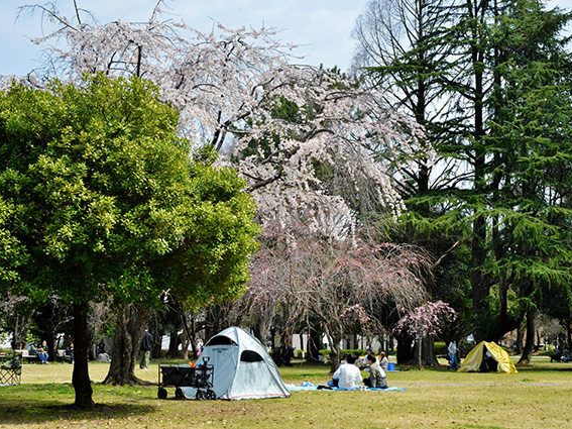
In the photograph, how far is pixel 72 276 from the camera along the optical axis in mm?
10750

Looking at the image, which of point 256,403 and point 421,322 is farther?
point 421,322

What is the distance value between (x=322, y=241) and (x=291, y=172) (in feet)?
26.4

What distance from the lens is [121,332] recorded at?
17.6m

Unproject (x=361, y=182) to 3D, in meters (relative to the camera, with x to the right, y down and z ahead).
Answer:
(1.99, -0.85, 18.07)

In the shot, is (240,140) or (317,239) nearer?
(240,140)

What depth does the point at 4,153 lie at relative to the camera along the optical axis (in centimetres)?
1076

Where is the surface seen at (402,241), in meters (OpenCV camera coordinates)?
(5.53, 1.30, 32.73)

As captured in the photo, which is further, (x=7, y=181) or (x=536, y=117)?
(x=536, y=117)

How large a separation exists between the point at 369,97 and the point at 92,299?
9.48 meters

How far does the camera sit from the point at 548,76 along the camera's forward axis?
33278 mm

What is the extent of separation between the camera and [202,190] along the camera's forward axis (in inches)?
482

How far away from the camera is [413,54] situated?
33.0 m

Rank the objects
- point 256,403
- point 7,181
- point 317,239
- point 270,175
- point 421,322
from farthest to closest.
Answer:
point 421,322, point 317,239, point 270,175, point 256,403, point 7,181

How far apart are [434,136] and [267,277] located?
14.8m

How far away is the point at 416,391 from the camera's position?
713 inches

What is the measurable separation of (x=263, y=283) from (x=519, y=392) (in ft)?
27.6

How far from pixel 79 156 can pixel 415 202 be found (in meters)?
22.4

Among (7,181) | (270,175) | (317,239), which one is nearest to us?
(7,181)

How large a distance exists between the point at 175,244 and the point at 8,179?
2666mm

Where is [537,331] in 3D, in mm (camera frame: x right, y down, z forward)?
(24091, 11223, 65929)

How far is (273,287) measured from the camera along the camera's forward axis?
22.2m

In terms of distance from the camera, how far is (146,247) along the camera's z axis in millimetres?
10394
